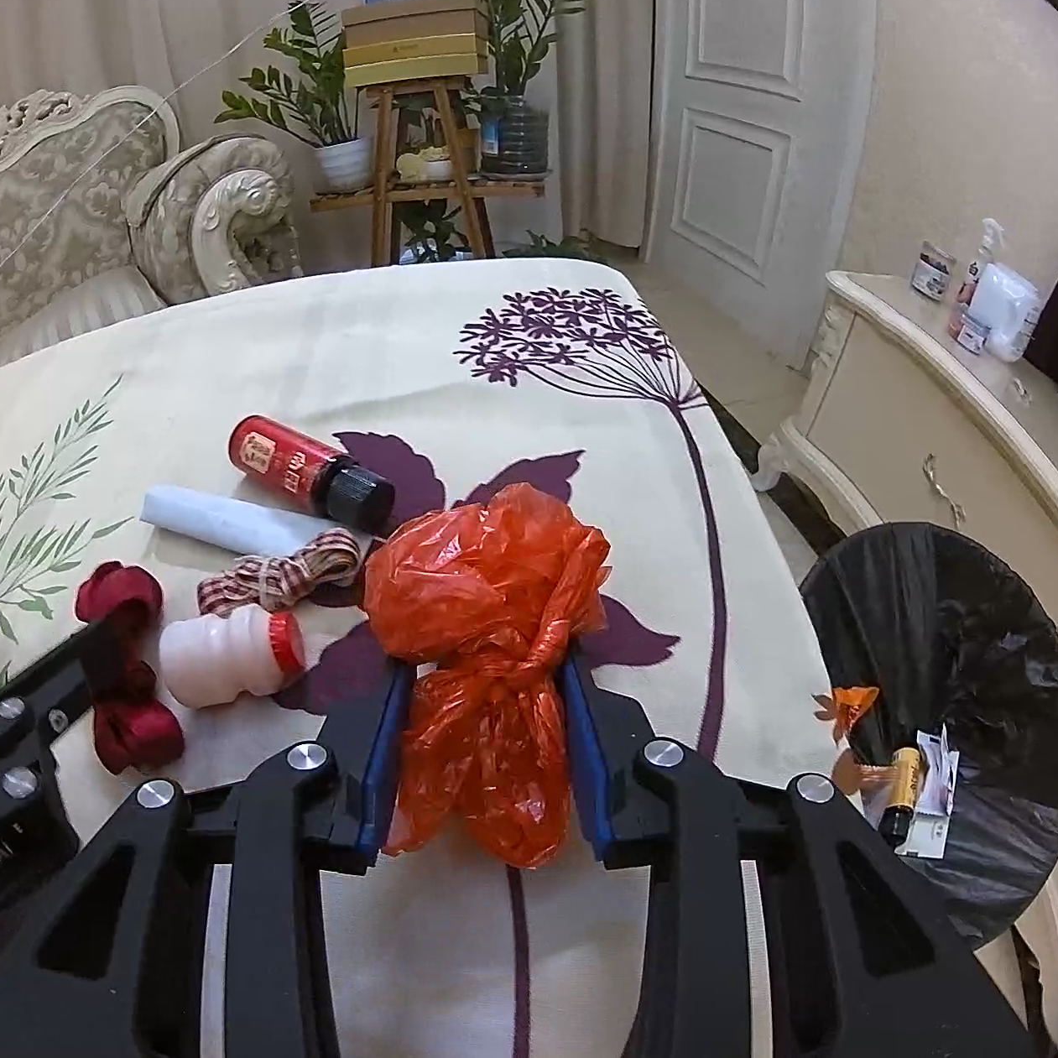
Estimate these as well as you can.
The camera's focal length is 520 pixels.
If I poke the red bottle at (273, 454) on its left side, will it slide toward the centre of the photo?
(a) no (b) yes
b
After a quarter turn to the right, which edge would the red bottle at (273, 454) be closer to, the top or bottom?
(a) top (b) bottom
a
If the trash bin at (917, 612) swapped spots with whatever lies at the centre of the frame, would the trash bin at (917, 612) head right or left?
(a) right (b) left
b
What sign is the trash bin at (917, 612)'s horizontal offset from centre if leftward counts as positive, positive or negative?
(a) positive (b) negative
b
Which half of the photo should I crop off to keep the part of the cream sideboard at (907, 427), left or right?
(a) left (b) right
a
